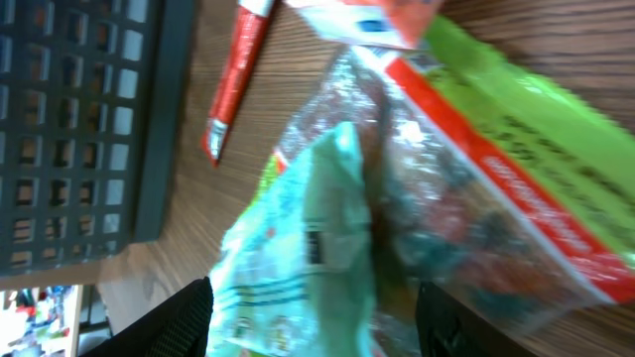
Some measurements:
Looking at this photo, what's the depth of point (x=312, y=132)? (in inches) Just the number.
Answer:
5.9
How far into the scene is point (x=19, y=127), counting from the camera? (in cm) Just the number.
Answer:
25.6
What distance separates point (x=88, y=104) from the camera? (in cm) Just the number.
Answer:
28.6
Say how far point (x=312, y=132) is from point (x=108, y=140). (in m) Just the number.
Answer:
0.249
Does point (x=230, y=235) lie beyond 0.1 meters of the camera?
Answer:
yes
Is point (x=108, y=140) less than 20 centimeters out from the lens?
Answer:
no
